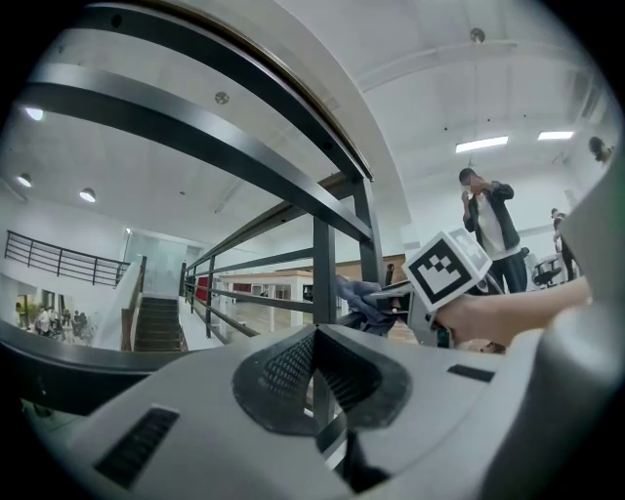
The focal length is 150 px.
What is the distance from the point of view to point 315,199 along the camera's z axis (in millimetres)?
184

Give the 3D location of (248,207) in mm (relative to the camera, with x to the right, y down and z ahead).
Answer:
(-2538, -1692, 5108)

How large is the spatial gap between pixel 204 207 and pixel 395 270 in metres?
7.078

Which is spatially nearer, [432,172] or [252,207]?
[432,172]

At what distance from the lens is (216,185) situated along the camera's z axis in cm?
392.0

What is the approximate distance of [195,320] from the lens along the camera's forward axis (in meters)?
1.720

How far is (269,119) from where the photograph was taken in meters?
2.185

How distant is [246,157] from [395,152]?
375.2cm

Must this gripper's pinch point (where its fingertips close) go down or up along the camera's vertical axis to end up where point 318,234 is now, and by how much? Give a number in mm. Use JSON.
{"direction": "up", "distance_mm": 111}

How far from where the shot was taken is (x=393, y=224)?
3.874 meters

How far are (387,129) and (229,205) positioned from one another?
5.349 metres

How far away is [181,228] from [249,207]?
2.757 meters

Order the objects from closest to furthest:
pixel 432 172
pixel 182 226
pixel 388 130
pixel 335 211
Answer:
pixel 335 211, pixel 388 130, pixel 432 172, pixel 182 226

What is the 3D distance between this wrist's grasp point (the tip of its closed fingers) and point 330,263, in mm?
319

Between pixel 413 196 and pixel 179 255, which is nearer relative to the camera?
pixel 413 196

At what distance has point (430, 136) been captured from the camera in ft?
6.861

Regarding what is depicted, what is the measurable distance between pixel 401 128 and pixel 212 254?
3728 millimetres

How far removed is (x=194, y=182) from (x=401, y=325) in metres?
6.443

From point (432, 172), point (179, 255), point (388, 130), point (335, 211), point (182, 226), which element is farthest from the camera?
point (179, 255)

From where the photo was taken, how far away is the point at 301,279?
0.888 meters

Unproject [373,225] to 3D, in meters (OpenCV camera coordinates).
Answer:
(0.143, -0.070, 0.354)

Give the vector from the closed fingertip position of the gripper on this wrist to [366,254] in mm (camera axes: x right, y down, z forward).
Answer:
(111, -50, 230)

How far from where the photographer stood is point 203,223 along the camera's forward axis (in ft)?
16.231

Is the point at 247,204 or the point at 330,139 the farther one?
the point at 247,204

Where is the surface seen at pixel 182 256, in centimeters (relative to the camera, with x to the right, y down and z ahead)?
(-614.4, 16.3, 539.4)

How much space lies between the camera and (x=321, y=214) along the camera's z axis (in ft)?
0.717

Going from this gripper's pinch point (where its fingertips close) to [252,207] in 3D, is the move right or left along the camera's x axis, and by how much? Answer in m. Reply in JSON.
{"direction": "left", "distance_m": 2.382}
